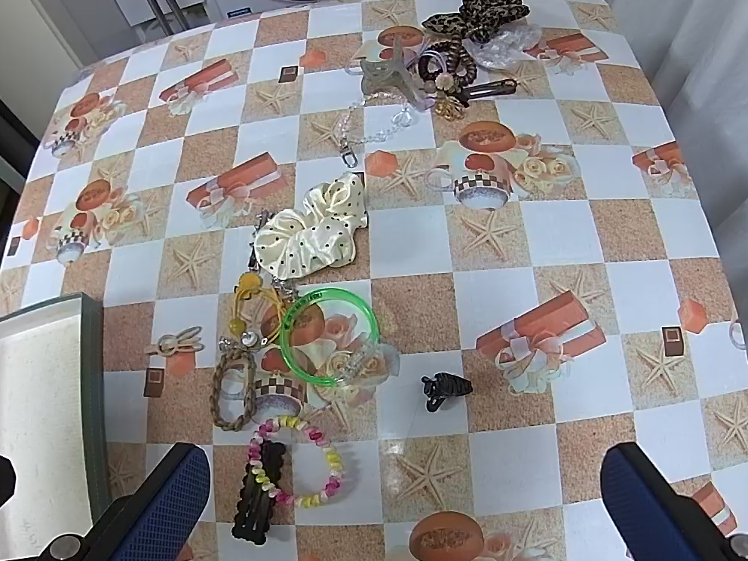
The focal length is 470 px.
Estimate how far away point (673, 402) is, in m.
0.327
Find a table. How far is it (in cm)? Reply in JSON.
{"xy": [567, 254], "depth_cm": 37.3}
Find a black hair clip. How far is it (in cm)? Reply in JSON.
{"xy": [259, 499], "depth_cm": 31.4}
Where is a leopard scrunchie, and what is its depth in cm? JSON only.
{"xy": [476, 13], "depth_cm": 42.7}
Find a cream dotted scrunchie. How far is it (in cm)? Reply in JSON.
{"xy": [314, 239], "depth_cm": 34.2}
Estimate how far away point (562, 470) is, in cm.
31.8
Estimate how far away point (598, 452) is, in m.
0.320
